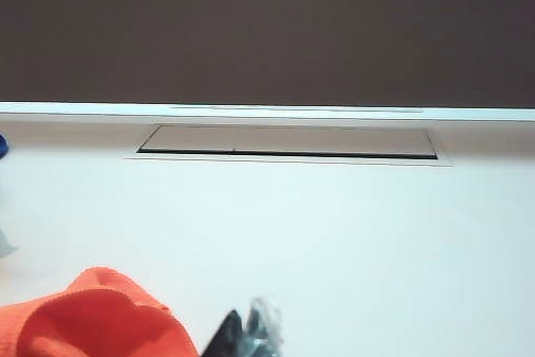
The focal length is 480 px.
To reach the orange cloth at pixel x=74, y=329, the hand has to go left.
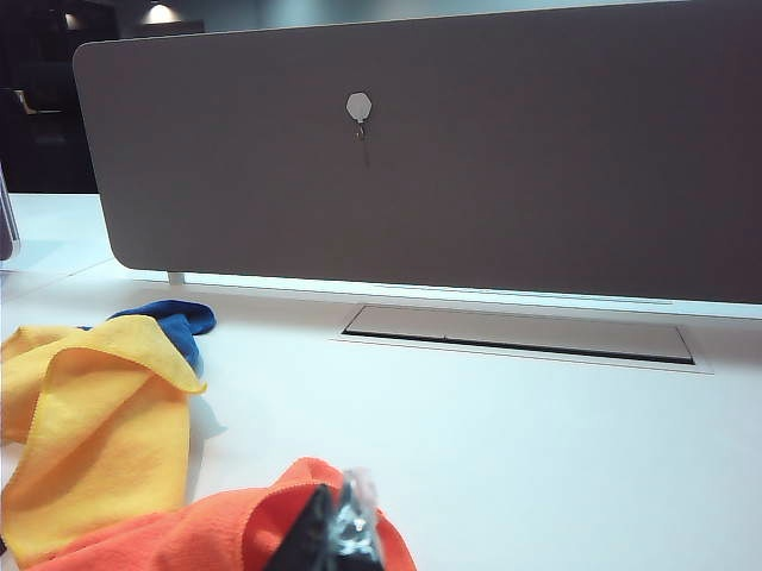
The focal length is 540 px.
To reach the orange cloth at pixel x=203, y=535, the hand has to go left.
